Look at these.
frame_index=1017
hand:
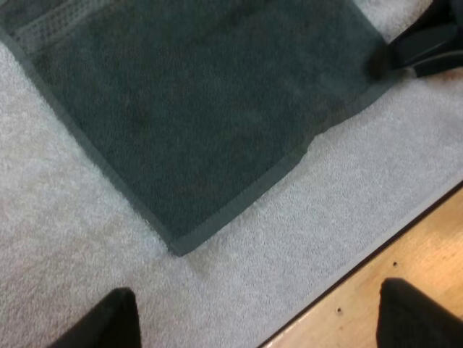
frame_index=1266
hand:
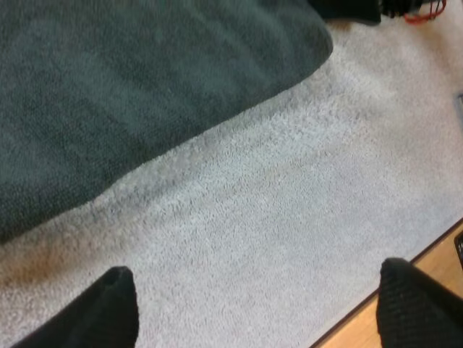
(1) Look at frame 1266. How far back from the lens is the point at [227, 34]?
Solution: 0.326 metres
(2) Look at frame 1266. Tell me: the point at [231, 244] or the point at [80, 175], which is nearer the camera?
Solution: the point at [80, 175]
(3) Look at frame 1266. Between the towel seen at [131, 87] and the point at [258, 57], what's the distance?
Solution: 0.109 metres
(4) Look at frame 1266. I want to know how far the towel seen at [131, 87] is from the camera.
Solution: 0.280 metres
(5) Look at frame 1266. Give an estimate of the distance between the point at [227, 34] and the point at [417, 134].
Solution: 0.230 metres
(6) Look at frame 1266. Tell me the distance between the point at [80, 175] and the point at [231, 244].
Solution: 0.112 metres
